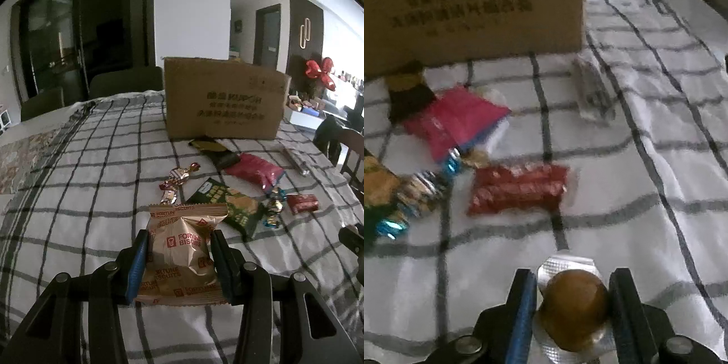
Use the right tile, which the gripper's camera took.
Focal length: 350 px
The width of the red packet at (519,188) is 22 millimetres.
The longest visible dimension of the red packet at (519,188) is 49 millimetres.
